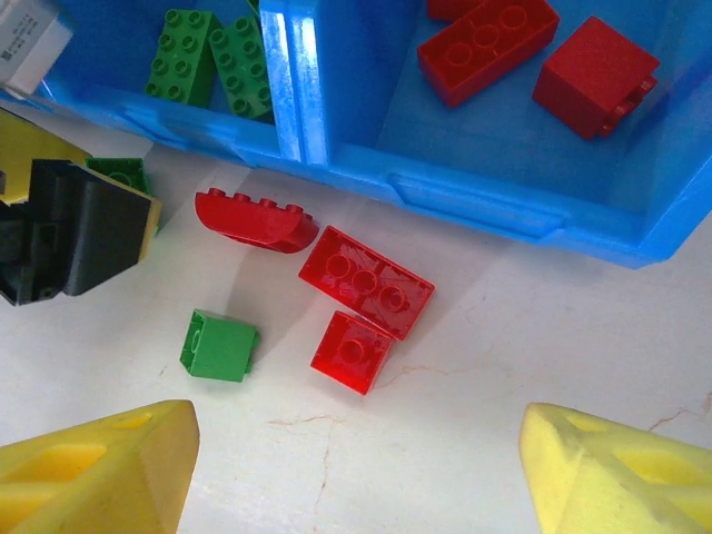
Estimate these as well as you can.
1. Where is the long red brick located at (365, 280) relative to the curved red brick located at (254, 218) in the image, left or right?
right
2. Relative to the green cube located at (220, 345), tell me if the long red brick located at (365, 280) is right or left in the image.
right
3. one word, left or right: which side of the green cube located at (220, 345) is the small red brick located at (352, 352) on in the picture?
right
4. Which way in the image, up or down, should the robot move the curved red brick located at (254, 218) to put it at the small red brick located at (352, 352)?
down
